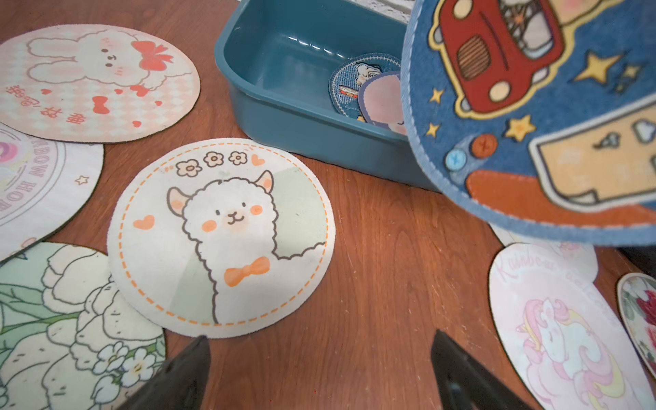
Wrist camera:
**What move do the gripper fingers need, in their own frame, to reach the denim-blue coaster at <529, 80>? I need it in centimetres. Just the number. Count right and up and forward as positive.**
[11.7, 9.1, 8.5]

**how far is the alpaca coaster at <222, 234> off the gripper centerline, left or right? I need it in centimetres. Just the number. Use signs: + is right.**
-8.3

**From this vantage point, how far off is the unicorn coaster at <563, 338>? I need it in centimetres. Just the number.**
23.2

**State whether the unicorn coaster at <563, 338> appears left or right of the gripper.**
right

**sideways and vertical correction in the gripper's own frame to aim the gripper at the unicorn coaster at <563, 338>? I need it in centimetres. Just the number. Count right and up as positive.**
[24.4, -12.4]

